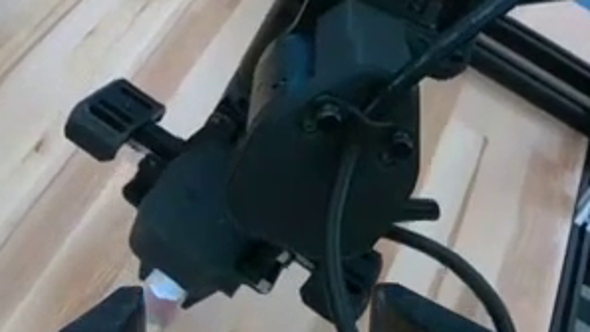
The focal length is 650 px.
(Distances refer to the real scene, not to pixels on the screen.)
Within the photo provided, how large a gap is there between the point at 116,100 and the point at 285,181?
15.4cm

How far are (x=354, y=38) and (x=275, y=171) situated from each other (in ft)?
0.164

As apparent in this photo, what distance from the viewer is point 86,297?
41.7 cm

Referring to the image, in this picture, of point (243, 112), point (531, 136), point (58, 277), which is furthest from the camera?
point (531, 136)

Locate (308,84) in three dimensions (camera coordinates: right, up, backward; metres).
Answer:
(0.004, 0.025, -0.207)

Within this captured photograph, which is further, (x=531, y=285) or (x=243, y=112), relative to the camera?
(x=531, y=285)

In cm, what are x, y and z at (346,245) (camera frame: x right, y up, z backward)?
(1.8, -2.9, -23.4)

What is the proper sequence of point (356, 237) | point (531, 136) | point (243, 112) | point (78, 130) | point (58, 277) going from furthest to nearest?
point (531, 136) > point (58, 277) > point (78, 130) > point (243, 112) > point (356, 237)

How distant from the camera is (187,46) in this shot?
55.7 centimetres

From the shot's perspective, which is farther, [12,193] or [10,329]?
[12,193]

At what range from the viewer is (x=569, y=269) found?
594 mm

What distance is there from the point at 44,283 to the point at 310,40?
0.274 metres

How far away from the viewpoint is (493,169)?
62.0cm

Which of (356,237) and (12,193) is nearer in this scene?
(356,237)

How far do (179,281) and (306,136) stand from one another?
10.7 cm

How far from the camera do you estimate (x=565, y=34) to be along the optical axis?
765 mm

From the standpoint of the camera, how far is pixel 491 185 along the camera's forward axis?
609mm

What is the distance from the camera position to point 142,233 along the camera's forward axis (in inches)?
10.65

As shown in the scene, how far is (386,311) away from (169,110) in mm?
437

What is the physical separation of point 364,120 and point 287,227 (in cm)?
4.8

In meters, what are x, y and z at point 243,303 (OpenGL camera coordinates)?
(-0.038, -0.099, -0.459)

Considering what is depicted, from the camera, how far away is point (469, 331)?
89 millimetres

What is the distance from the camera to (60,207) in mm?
441
